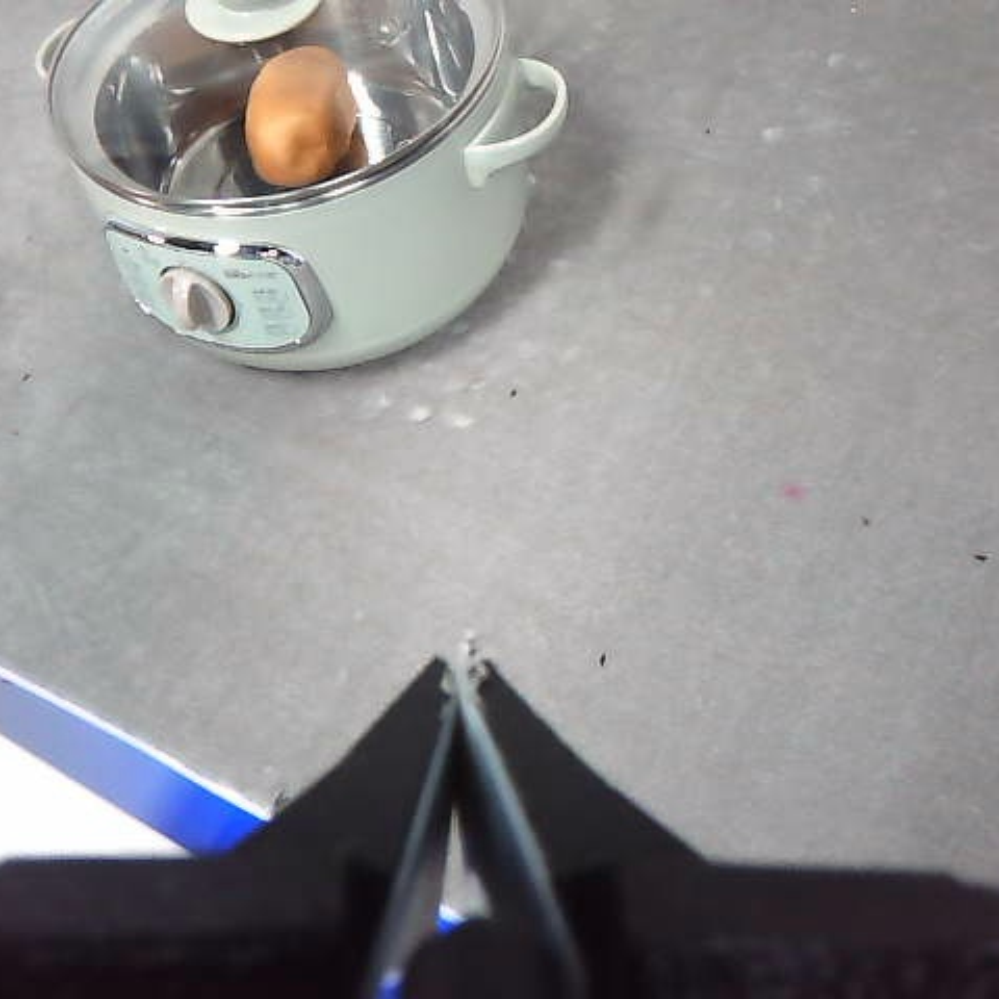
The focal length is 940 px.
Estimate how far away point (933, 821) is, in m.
0.391
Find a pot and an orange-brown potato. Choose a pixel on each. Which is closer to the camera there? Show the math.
Pot: at (309, 232), depth ≈ 44.1 cm
Orange-brown potato: at (300, 115), depth ≈ 51.5 cm
Compare the depths: 44.1 < 51.5
Closer: pot
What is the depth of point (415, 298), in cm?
49.8
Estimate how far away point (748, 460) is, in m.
0.486
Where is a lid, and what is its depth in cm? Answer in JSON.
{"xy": [379, 63], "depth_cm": 56.1}
